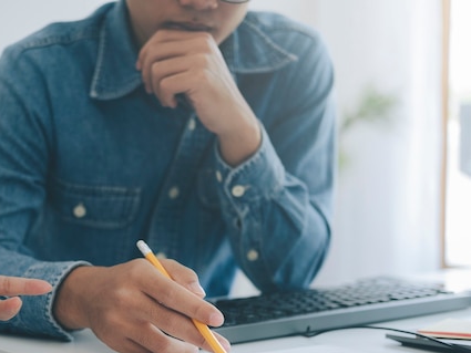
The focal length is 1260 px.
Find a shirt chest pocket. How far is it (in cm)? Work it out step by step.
Pixel: (96, 205)
Endpoints: (55, 201), (137, 208)
Apparent size = √((137 - 55)² + (208 - 201)²) = 82 px
True size ≈ 10.2 cm
Distance from the camera = focal length × true size / apparent size = 1260 × 10.2 / 82 = 156.7 cm
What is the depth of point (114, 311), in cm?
111.4
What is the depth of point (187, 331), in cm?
106.5
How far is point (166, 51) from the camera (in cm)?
147.5
